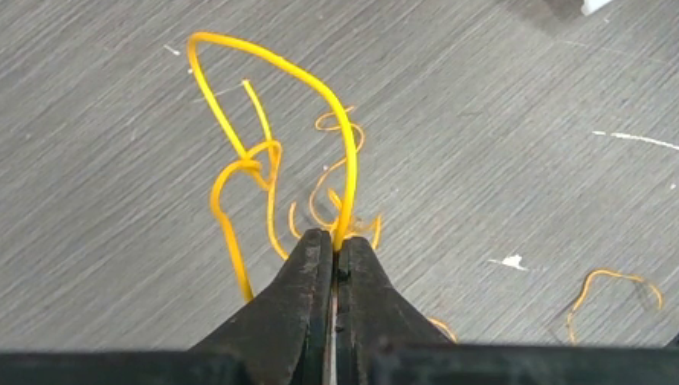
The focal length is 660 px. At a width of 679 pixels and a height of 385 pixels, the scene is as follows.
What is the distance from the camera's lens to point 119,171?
39.8 cm

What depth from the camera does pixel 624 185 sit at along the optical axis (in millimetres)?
411

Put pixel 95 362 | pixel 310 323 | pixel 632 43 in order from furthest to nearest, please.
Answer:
pixel 632 43
pixel 310 323
pixel 95 362

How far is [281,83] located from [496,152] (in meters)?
0.140

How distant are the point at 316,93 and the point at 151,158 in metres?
0.107

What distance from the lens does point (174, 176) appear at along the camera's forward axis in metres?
0.399

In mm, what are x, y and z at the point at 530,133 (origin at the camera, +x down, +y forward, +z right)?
(-37, 411, 119)

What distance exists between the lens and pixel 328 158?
40.4 cm

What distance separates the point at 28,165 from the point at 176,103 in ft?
0.314

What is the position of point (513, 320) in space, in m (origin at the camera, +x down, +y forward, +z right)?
(0.077, 0.401, 0.105)

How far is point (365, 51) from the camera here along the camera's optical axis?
410mm

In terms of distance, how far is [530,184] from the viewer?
408 mm

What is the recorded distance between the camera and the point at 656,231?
1.342ft

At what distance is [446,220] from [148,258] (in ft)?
0.591

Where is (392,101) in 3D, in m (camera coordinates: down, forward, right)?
(-0.057, 0.409, 0.033)

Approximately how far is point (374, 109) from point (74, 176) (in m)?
0.186

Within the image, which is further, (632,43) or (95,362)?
(632,43)

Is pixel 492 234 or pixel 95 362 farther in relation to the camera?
pixel 492 234

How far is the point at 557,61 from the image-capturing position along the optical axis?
415 millimetres

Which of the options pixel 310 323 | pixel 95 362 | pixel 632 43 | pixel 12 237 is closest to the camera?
pixel 95 362

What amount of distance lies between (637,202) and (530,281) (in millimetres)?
85

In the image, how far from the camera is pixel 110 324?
0.390 metres

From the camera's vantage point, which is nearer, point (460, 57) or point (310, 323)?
point (310, 323)
